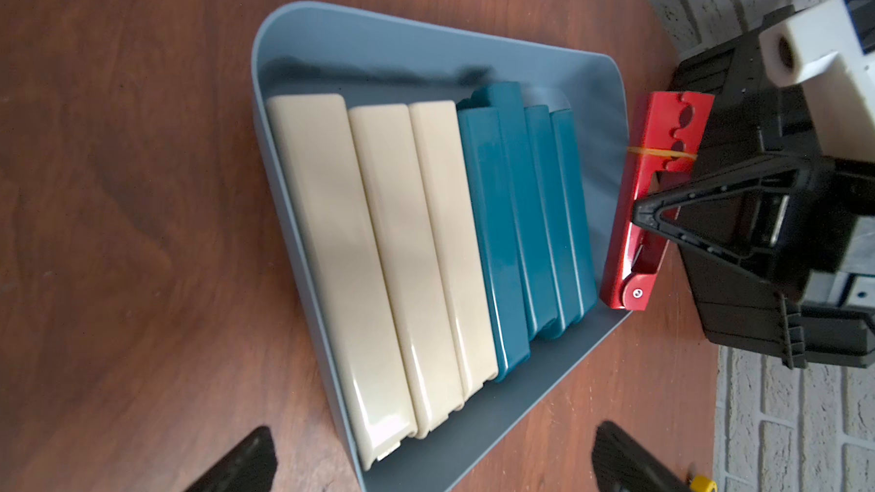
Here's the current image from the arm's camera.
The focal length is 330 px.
vertical aim offset for the light blue storage box @ column 375, row 58, gripper frame	up 3.6 in
the light blue storage box @ column 375, row 58 forward distance from tips along the gripper's pointing direction	4.3 in
the light blue storage box @ column 375, row 58 side-to-side offset from the gripper axis	left 1.2 in
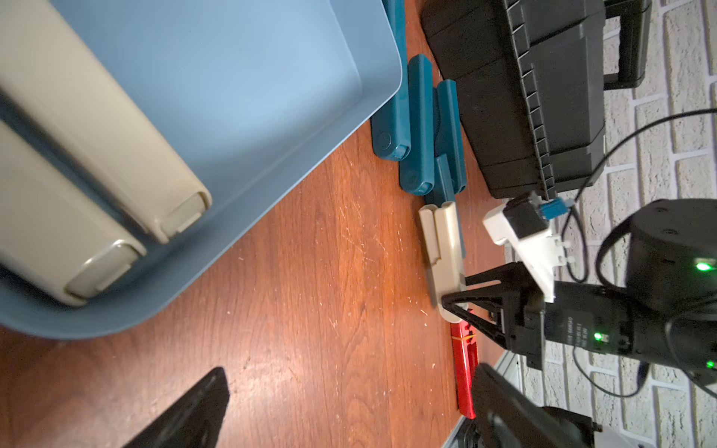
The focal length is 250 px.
vertical aim offset for the plain cream bar @ column 90, row 100, gripper frame	up 3.4 in
the plain cream bar @ column 90, row 100 forward distance from tips along the gripper's pointing direction	1.3 in
the plain cream bar @ column 90, row 100 side-to-side offset from the gripper axis	left 3.6 in
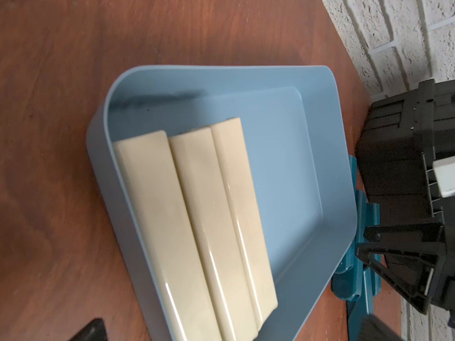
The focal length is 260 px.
vertical aim offset for the beige bar @ column 192, row 146, gripper frame	up 1.5 in
the plain cream bar @ column 143, row 153 forward distance from tips along the gripper's pointing direction	1.7 in
the plain cream bar @ column 143, row 153 side-to-side offset from the gripper axis	left 1.6 in
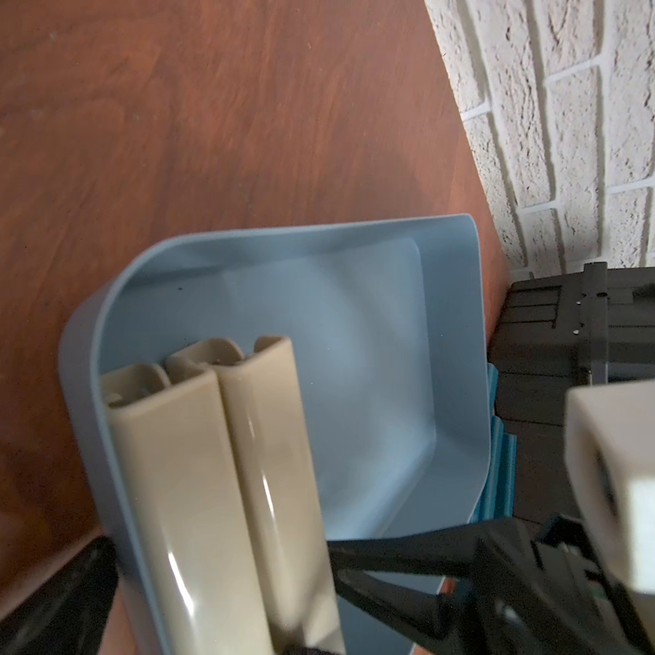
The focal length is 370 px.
vertical aim offset for the light blue storage box @ column 370, row 292, gripper frame	up 0.3 in
the light blue storage box @ column 370, row 292 forward distance from tips along the gripper's pointing direction	5.8 in
the light blue storage box @ column 370, row 292 side-to-side offset from the gripper axis	right 1.7 in
